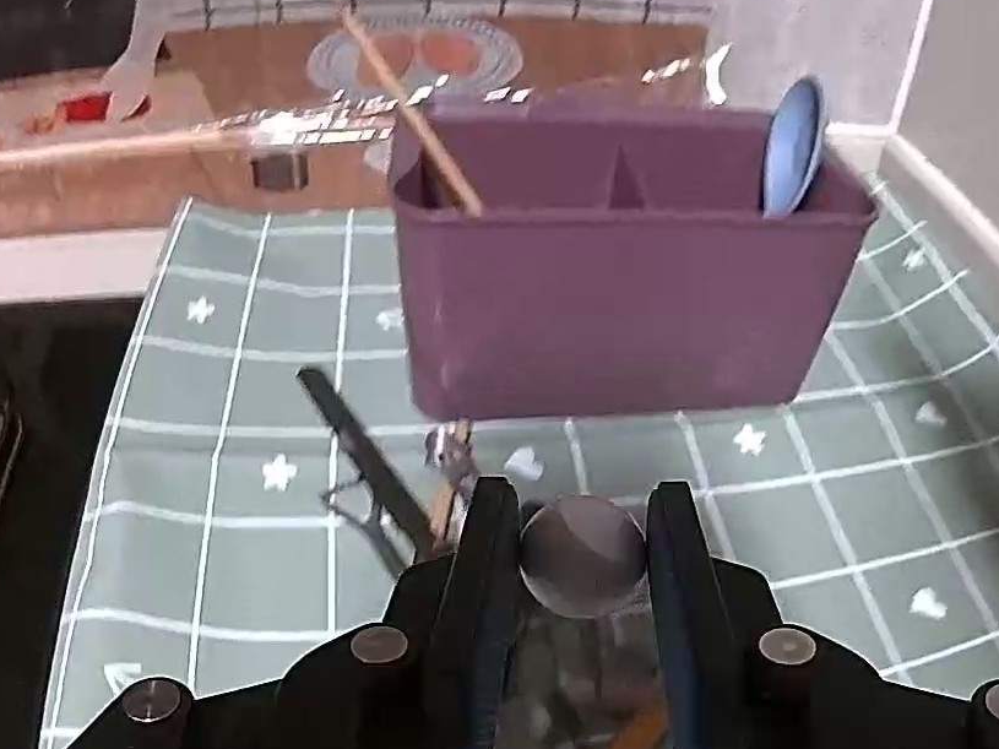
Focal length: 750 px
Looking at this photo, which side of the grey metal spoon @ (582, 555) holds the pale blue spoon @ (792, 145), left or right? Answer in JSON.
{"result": "right"}
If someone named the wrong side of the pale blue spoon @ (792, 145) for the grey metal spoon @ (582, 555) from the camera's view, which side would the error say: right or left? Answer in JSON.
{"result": "right"}
